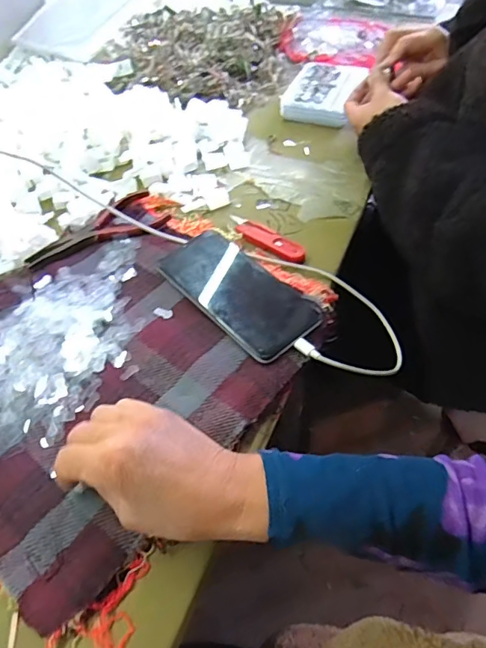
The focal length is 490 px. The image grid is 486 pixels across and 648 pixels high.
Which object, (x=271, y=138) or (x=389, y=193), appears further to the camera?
(x=271, y=138)

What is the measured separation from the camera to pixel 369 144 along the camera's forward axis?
21.69 inches

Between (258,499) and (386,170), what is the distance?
388 millimetres

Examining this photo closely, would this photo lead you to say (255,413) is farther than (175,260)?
No

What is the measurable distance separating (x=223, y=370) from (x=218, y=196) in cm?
25.4

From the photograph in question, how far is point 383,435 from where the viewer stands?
1235 millimetres

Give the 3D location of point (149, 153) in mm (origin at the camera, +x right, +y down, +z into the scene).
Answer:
(-119, -216, 628)

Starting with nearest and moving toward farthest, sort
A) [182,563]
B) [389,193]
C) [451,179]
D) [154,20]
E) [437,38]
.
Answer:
1. [182,563]
2. [451,179]
3. [389,193]
4. [437,38]
5. [154,20]

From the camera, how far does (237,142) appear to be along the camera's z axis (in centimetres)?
64.8

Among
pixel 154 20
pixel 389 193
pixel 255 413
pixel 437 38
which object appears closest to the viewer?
pixel 255 413

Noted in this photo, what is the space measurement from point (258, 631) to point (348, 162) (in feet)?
2.783

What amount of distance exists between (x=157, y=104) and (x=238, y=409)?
470 mm

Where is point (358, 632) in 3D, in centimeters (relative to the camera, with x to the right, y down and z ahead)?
(9.3, 24.8, 39.8)

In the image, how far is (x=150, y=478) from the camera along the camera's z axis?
0.952 ft

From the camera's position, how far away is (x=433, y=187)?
1.576ft

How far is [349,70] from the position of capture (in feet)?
2.430

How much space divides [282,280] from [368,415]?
0.842 metres

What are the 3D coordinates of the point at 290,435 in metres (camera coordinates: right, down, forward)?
(0.105, 0.245, 1.089)

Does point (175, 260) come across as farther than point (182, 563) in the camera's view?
Yes

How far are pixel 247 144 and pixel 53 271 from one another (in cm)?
30.8

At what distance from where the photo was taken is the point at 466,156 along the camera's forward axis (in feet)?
1.557

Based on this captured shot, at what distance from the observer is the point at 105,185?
59.8 centimetres

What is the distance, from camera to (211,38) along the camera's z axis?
0.768 m
